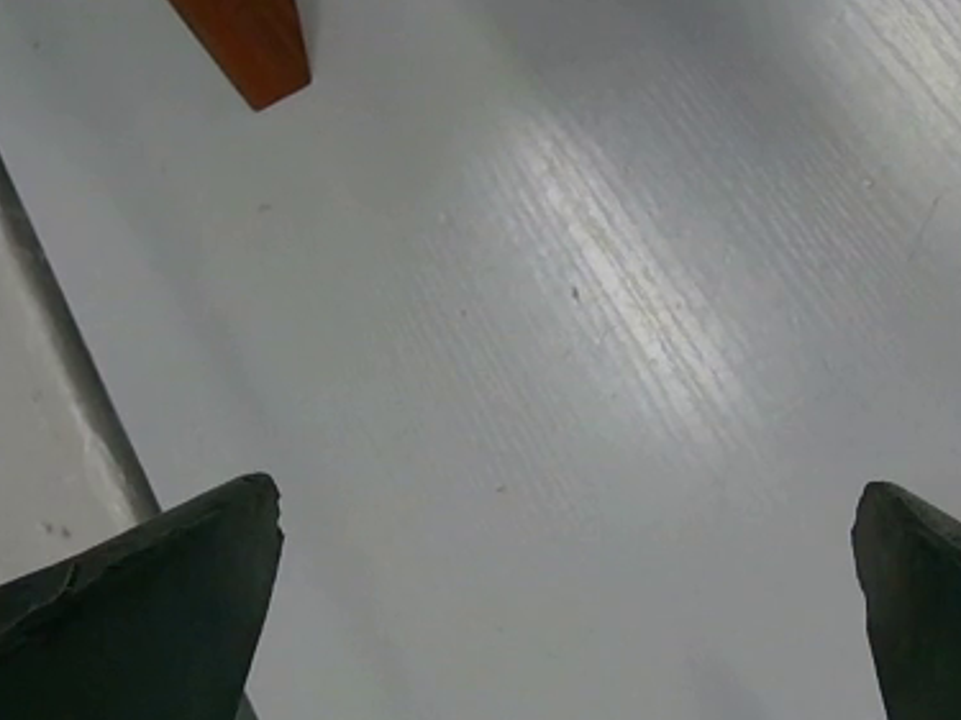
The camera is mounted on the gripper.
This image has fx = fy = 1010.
In which direction and by how much should the end effector translate sideways to align with the block seen at column 234, row 3, in cm? Tell me briefly. Answer: Around 12.5 cm left.
Say the depth of the block seen at column 234, row 3. [cm] Tell me briefly. Answer: 35.2 cm, roughly.
